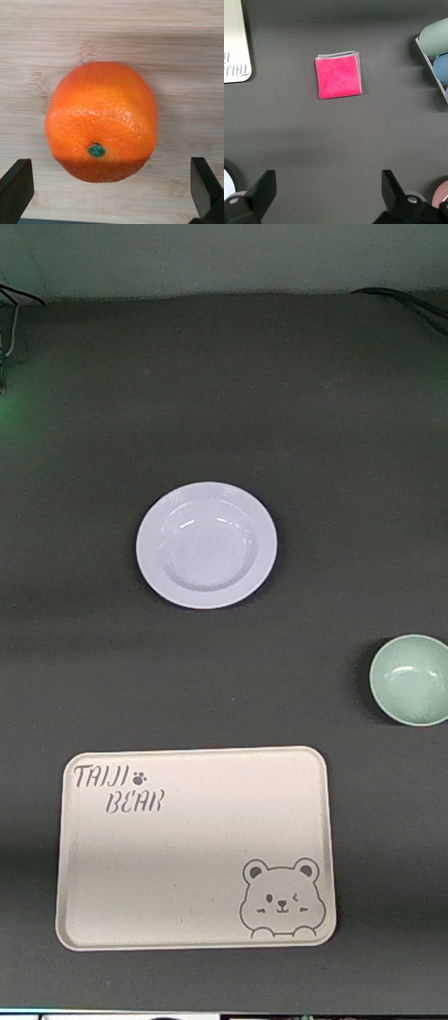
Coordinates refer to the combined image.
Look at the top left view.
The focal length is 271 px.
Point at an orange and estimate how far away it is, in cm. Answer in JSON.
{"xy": [101, 121], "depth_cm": 13.8}
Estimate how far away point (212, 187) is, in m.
0.118
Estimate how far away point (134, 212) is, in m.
0.233
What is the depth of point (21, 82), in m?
0.191
